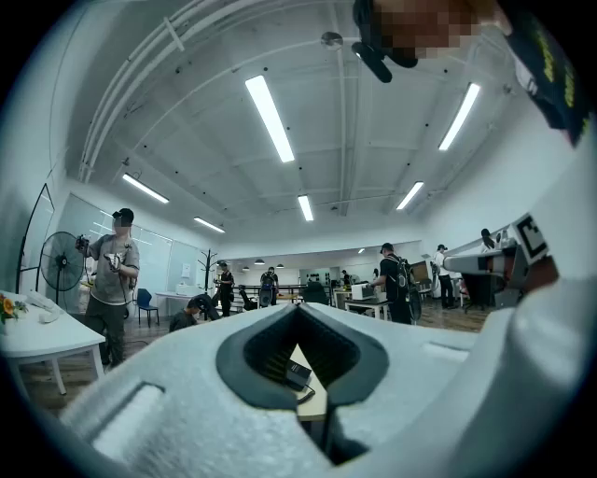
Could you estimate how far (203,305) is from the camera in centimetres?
104.8

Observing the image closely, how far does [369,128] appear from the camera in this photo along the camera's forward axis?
2.05 m

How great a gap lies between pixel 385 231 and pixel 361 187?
2025 millimetres

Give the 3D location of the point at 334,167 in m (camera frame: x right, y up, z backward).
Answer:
(0.860, 1.645, -3.116)

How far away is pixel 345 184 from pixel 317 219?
1790 millimetres

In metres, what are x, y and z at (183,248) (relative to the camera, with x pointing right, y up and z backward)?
(-3.824, -0.414, -3.921)

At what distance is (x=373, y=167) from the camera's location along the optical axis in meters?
2.98

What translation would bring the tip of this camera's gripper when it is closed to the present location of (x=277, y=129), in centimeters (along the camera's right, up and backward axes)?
(-25.7, 133.7, -133.2)

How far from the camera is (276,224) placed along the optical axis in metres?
5.36

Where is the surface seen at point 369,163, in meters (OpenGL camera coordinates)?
(1.674, 1.702, -2.886)

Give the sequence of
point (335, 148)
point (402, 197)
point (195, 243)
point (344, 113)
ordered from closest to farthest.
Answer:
point (344, 113) → point (335, 148) → point (402, 197) → point (195, 243)

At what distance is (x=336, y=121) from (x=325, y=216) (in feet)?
10.91

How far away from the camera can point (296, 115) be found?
1.95 meters

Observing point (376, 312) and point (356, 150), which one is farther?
point (356, 150)

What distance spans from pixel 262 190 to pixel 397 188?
13.222ft

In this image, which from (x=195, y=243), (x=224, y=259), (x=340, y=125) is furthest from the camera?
(x=224, y=259)

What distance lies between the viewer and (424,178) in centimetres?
305.4

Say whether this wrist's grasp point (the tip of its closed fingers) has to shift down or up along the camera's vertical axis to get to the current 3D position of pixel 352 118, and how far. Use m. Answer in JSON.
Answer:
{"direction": "up", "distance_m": 2.094}

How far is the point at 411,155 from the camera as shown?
246.2 cm

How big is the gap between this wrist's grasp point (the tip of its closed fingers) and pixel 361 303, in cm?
246.5

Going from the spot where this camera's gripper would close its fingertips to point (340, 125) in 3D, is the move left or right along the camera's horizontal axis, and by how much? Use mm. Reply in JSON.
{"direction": "right", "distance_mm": 757}

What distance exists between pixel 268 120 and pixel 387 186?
12.171 feet

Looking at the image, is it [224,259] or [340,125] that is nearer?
[340,125]

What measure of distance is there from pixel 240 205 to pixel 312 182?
2.63m

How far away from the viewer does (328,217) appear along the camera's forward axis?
5058mm

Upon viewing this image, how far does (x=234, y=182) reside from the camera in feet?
11.50

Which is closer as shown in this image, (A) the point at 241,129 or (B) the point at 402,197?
(A) the point at 241,129
